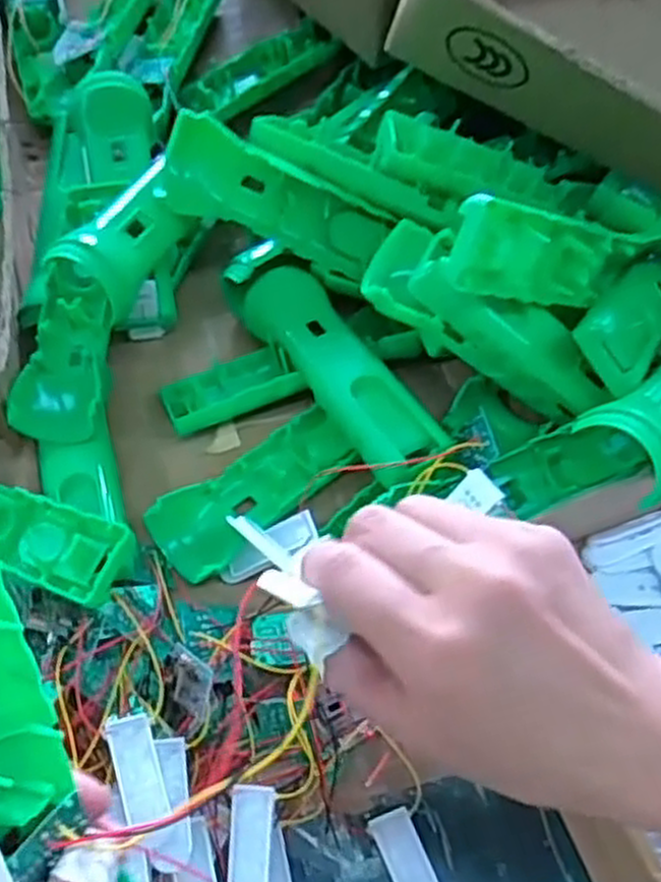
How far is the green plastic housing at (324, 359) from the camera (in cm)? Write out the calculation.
Edge pixels: (238, 257), (408, 461)
True span ≈ 14.7 cm
Apparent span = √((408 − 238)² + (461 − 257)²) = 266 px
Focal length ≈ 820 px
Distance = focal length × true span ÷ apparent span = 820 × 14.7 ÷ 266 = 45.3 cm
